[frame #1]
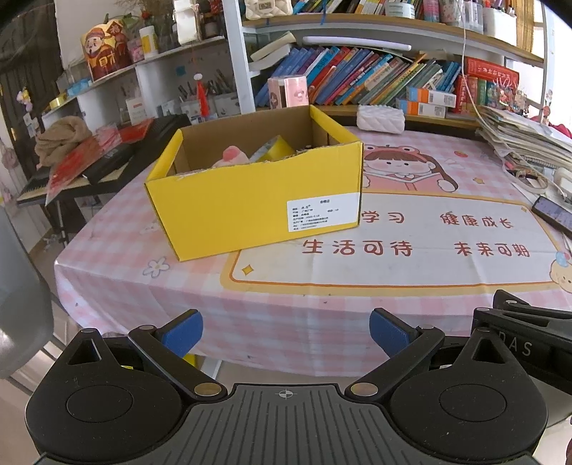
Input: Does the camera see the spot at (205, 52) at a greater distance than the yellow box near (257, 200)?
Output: yes
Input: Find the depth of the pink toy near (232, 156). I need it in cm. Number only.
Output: 31.1
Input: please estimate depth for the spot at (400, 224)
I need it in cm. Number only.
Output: 33.4
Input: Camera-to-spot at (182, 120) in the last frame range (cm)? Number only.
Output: 75.0
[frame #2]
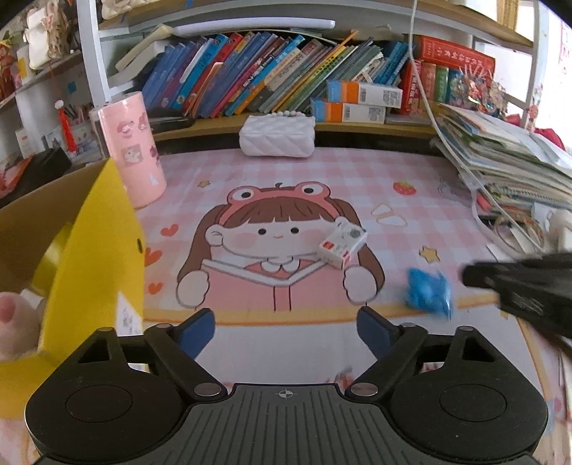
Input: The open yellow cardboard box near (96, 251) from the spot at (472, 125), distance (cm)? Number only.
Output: 44.9
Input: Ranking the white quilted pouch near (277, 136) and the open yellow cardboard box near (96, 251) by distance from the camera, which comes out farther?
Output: white quilted pouch
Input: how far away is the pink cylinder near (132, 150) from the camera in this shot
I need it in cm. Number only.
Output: 29.3
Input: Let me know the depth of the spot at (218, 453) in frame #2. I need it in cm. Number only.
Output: 3.9
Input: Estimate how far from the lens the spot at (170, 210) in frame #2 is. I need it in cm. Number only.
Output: 33.8
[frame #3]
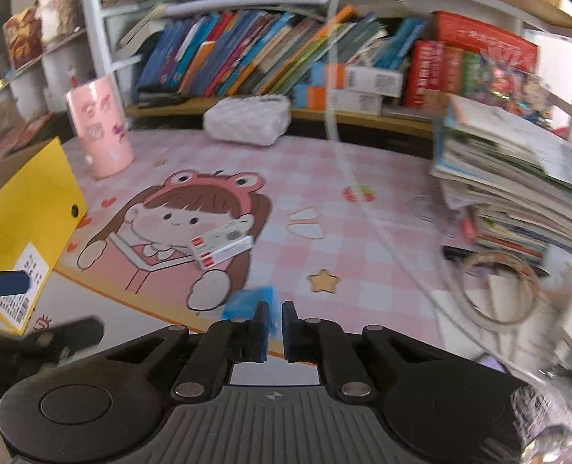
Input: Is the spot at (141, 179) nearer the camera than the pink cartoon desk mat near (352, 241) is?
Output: no
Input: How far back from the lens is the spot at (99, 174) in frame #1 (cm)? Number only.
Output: 56.5
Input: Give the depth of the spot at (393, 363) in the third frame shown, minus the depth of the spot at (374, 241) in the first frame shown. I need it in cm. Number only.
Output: -24.9
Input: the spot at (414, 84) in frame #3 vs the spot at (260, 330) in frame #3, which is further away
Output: spot at (414, 84) in frame #3
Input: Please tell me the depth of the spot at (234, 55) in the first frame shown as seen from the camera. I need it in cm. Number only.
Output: 57.8
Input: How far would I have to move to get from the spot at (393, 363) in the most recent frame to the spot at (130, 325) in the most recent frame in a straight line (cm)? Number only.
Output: 21.1
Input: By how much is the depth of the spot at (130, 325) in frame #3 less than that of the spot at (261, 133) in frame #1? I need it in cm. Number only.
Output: 22.9
